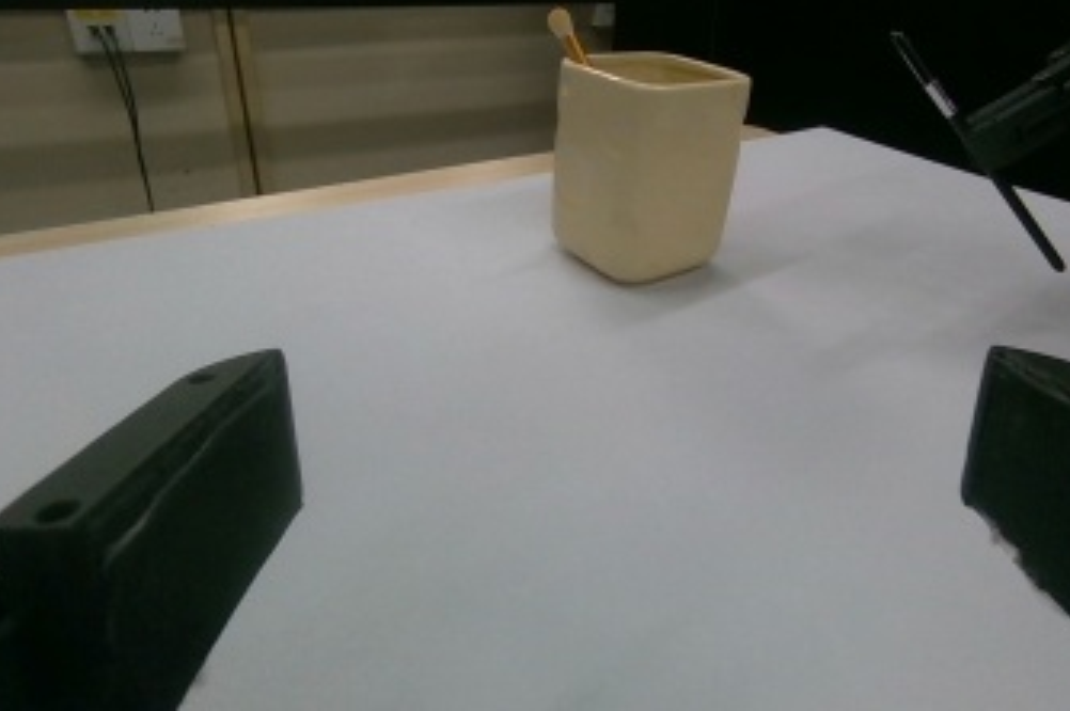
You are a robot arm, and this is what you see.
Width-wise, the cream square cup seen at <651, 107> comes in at 9.7 centimetres.
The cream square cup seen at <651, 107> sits 33.4 centimetres from the camera.
